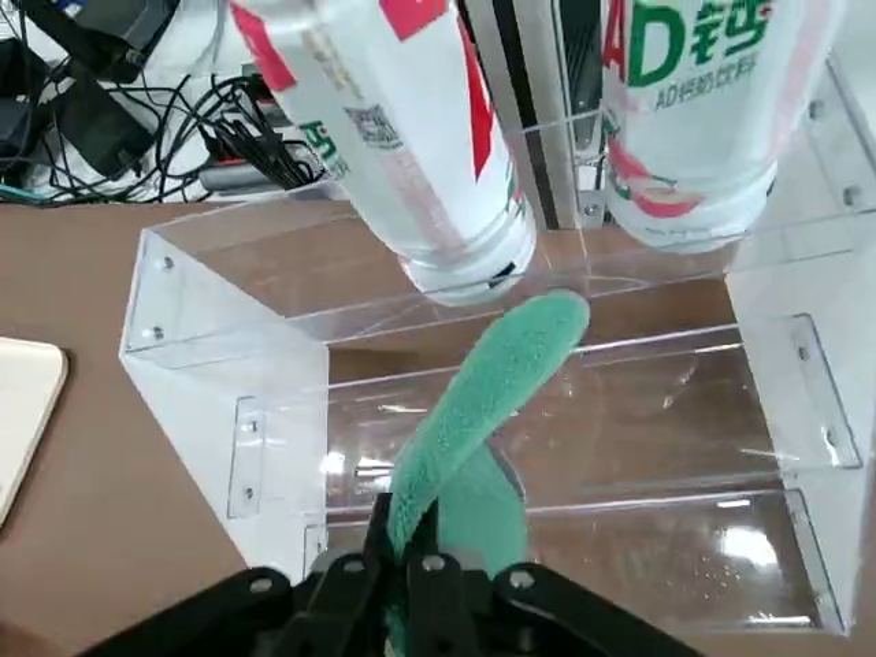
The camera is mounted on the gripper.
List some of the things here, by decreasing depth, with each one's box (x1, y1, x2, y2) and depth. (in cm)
- black power adapter: [52, 74, 155, 179]; 68.5 cm
- white plastic bottle: [604, 0, 845, 252]; 14.9 cm
- white plastic bottle: [231, 0, 535, 305]; 13.5 cm

